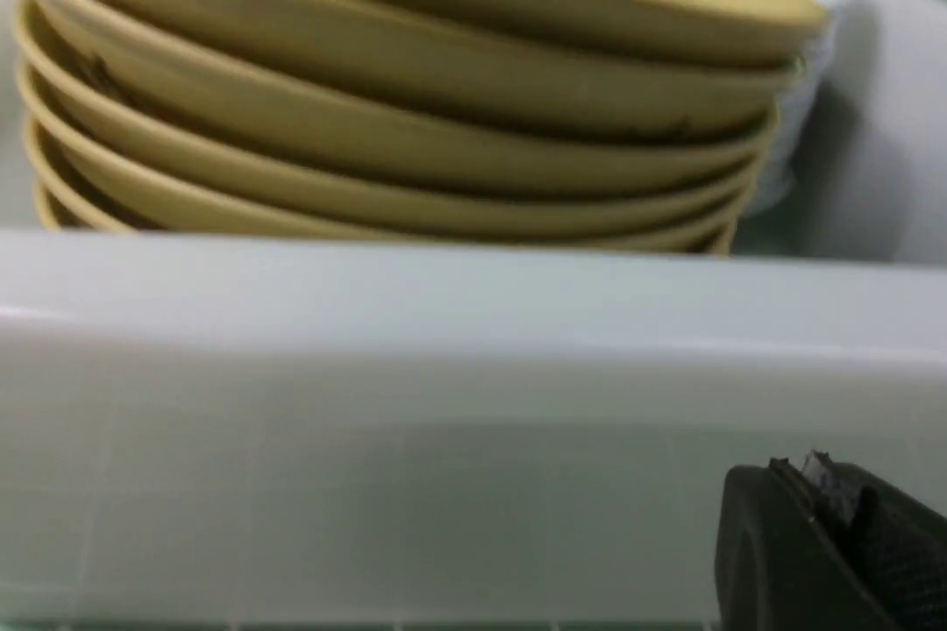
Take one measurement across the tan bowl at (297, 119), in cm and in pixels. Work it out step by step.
True span ≈ 13.5 cm
Opposite edges: (98, 68), (731, 168)
Span in the image = √((731 - 98)² + (168 - 68)²) = 641 px
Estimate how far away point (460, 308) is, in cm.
11.7
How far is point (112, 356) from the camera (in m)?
0.106
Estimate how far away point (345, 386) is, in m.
0.111
